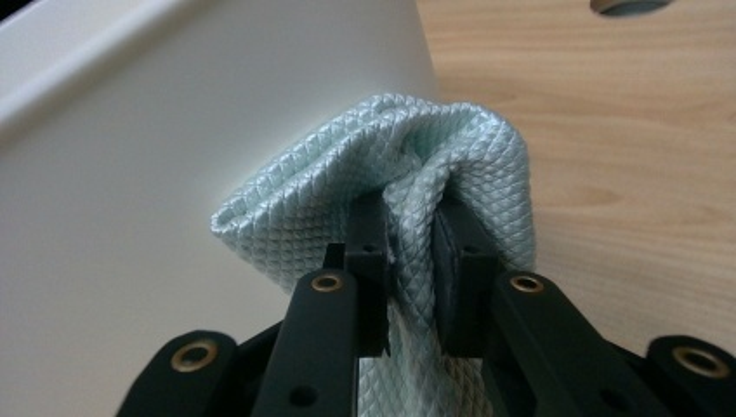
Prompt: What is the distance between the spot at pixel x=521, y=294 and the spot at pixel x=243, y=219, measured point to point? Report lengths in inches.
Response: Straight line: 2.5 in.

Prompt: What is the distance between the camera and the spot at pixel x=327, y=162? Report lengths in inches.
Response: Approximately 3.5 in.

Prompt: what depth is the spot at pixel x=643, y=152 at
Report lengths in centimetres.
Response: It's 17.6 cm away.

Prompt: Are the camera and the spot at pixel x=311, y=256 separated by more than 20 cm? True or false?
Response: false

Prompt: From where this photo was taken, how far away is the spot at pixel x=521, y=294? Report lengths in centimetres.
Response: 6.9 cm or so.

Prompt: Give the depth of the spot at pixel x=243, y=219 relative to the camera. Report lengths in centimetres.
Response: Estimated at 9.0 cm.

